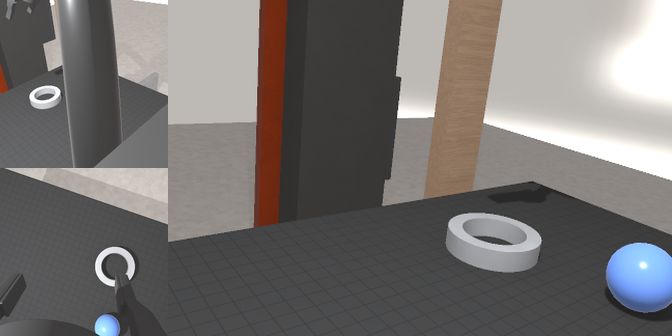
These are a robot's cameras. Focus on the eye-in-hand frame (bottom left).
[INFO] nearer to lens (the ball @ (x=107, y=327) / the point at (x=22, y=227)): the ball @ (x=107, y=327)
[INFO] nearer to lens (the point at (x=38, y=289) / the point at (x=165, y=259)): the point at (x=165, y=259)
[INFO] camera range to the point at (x=76, y=230): 45.7cm
[INFO] depth of the point at (x=79, y=235): 45.3cm
